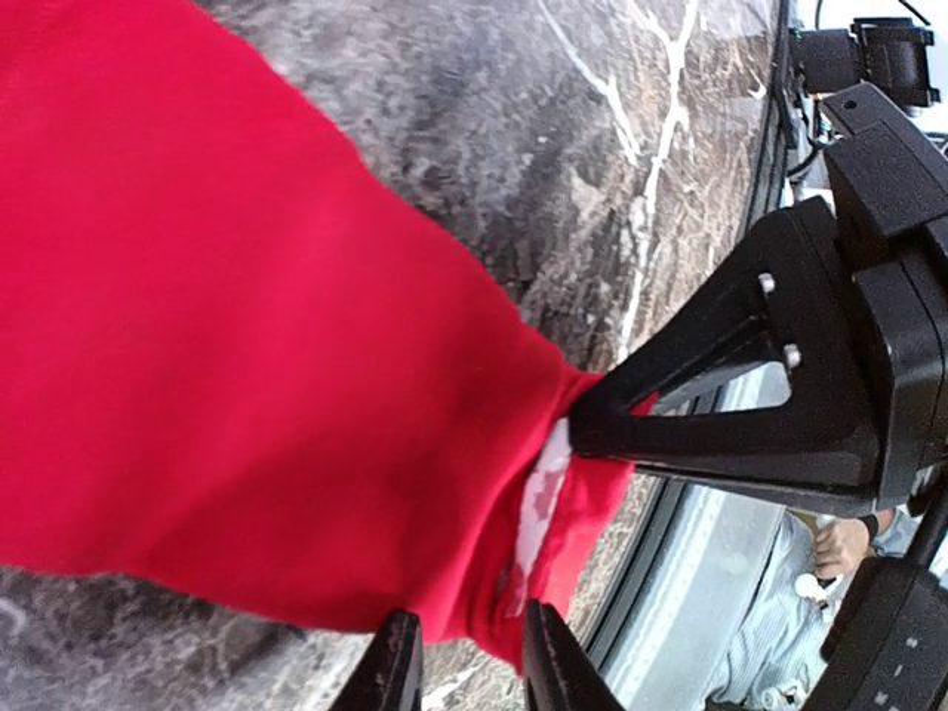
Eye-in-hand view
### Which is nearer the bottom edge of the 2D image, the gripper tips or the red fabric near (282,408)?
the gripper tips

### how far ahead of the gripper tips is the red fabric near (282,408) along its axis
roughly 0.8 cm

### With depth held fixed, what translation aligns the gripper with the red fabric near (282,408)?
left by 3.2 cm, up by 4.4 cm

